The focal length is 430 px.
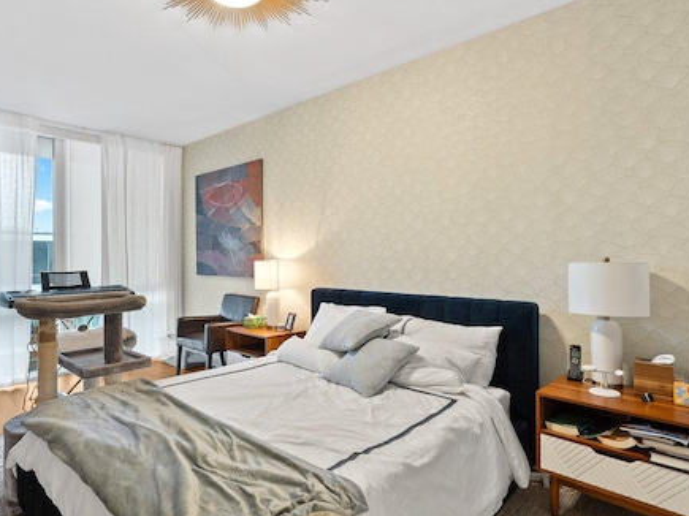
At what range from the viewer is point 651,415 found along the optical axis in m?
1.99

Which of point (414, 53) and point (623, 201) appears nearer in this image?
point (623, 201)

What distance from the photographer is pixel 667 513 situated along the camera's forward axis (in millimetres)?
1965

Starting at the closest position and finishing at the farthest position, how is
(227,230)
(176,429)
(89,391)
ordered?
1. (176,429)
2. (89,391)
3. (227,230)

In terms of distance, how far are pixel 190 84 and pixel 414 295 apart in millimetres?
2477

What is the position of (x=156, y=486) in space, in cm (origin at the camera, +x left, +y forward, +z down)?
(58, 125, 70)

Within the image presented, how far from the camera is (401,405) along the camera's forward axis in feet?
7.13

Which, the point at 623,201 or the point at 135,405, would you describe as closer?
the point at 135,405

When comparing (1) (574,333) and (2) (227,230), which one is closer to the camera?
(1) (574,333)

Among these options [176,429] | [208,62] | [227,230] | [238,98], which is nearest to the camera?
[176,429]

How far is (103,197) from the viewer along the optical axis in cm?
457

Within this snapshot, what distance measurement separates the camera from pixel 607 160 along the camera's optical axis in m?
2.53

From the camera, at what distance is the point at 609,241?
99.2 inches

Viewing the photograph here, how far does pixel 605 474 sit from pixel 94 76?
4.10 m

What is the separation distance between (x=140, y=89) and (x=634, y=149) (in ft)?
11.5

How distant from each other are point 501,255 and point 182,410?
6.90 ft

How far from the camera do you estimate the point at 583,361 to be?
2601 millimetres

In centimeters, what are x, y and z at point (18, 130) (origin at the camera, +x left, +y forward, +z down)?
(323, 390, -126)

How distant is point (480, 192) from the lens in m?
2.96

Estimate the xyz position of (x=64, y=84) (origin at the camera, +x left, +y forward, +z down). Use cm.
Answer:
(231, 330, -143)

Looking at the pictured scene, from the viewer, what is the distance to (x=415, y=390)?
240 centimetres

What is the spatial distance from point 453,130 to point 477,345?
1451 mm

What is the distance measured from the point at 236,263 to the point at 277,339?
1303 millimetres
